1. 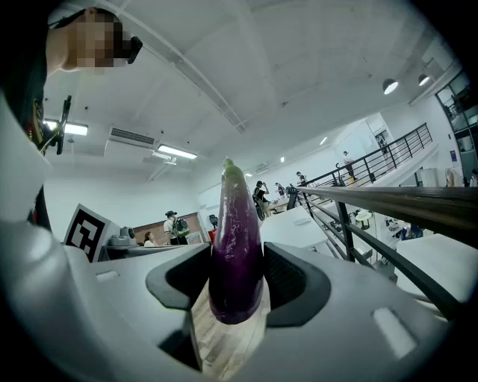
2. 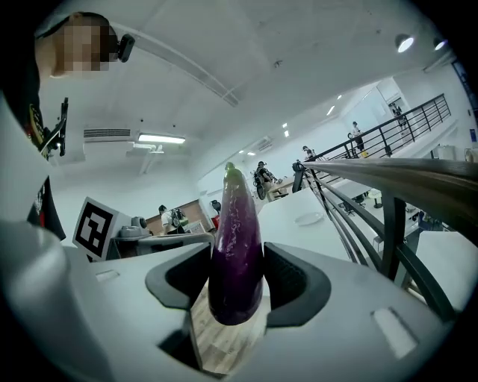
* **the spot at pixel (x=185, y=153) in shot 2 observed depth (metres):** 4.02
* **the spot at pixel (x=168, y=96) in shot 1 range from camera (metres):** 1.53
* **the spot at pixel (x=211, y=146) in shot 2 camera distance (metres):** 3.61
